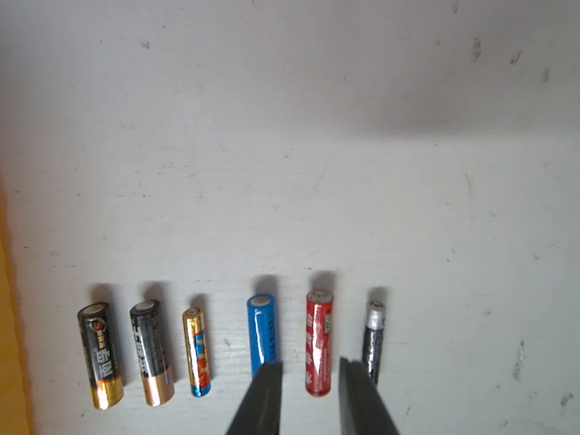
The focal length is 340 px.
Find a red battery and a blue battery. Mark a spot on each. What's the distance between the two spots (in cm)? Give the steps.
Red battery: pixel (321, 297), depth ≈ 16.4 cm
Blue battery: pixel (262, 302), depth ≈ 16.5 cm
Difference across the image ≈ 2.8 cm
Depth difference = 16.5 − 16.4 = 0.1 cm
Straight-line distance = √(difference across the image² + depth difference²) = √(2.8² + 0.1²) = 2.8 cm
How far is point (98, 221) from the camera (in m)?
0.17
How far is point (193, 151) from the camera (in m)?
0.16
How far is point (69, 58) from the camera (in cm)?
15.9
